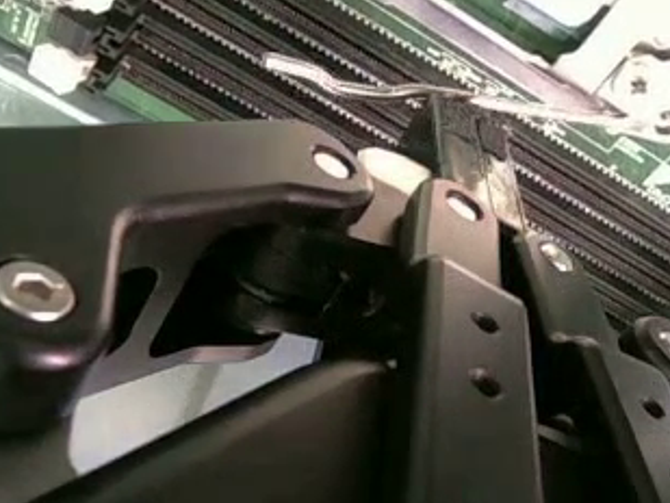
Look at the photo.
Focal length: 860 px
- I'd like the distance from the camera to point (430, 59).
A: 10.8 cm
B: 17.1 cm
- B
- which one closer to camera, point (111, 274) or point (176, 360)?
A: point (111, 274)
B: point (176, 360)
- A
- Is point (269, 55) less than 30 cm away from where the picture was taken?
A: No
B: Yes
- B
